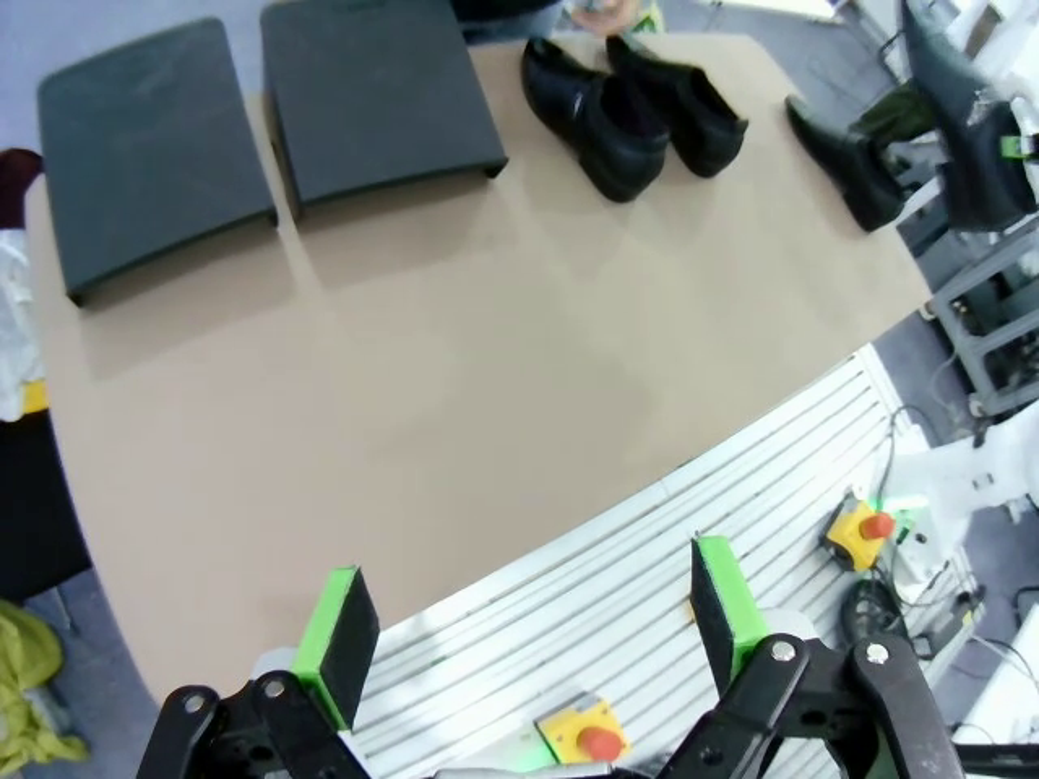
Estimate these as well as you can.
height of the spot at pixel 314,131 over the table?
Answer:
About 7.8 cm
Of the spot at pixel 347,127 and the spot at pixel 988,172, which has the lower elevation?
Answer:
The spot at pixel 347,127
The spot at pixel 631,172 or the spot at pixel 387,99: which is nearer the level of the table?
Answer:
The spot at pixel 631,172
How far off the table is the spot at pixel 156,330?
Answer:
About 0.0 cm
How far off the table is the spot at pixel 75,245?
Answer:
About 7.0 cm
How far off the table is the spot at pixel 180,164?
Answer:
About 8.1 cm
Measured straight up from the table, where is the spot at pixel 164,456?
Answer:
About 0.0 cm
